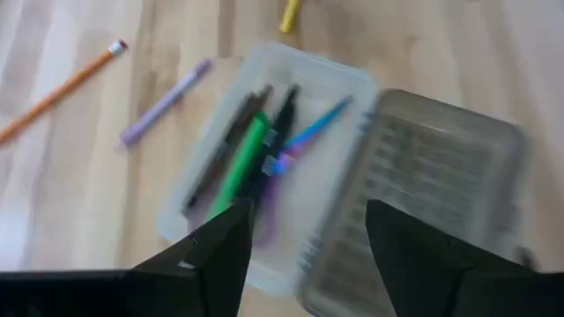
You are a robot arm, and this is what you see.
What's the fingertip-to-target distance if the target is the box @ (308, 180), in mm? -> About 176 mm.
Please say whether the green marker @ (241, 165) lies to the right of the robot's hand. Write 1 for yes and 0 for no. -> 0
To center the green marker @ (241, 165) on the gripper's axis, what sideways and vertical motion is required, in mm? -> Left 52 mm, down 42 mm.
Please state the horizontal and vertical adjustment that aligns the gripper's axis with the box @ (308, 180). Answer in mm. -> Right 14 mm, down 59 mm.
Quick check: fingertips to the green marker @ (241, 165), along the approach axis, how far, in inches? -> About 6.3 in.
